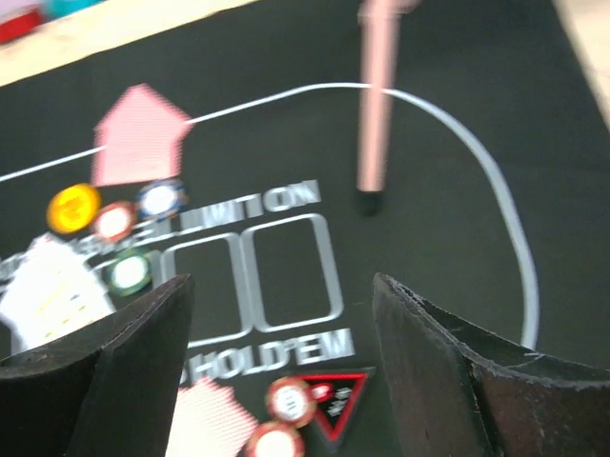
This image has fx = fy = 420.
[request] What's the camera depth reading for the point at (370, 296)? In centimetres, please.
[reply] 34.4 centimetres
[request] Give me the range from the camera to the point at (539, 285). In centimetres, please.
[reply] 32.5 centimetres
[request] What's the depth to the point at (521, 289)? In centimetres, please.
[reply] 32.6 centimetres
